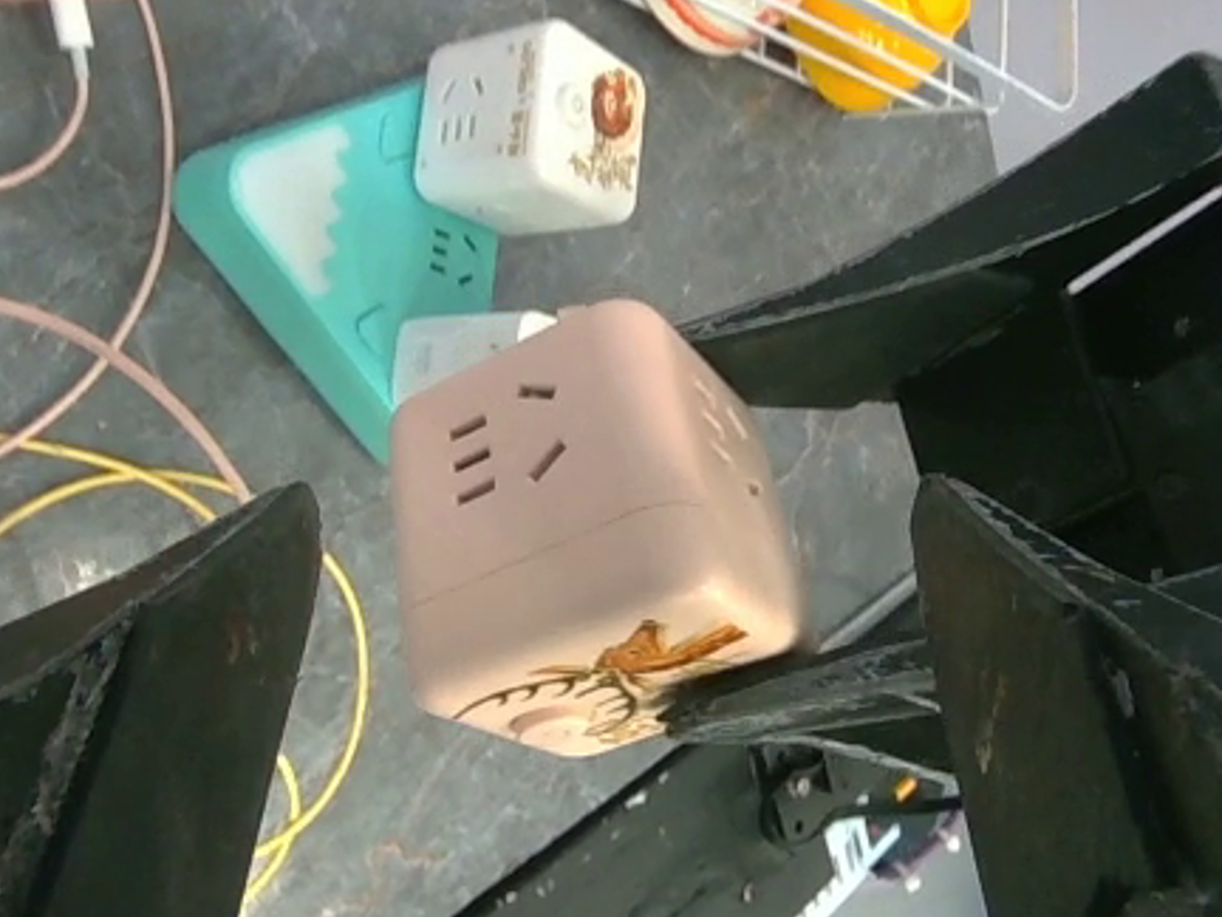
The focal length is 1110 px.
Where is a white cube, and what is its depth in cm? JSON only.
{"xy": [536, 111], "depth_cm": 35.0}
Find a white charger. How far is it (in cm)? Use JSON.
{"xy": [434, 346], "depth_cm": 36.3}
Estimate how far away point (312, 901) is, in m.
0.38
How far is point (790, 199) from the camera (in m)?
0.58
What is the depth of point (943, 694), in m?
0.13
